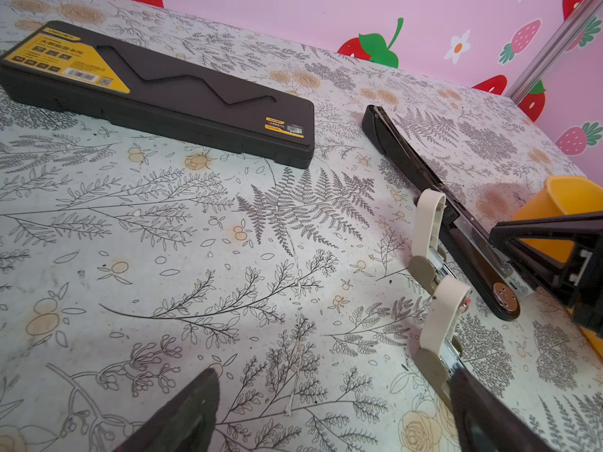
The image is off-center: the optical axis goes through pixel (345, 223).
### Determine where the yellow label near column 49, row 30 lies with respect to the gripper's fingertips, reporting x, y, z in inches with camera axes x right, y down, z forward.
(-9.8, -8.7, 5.0)

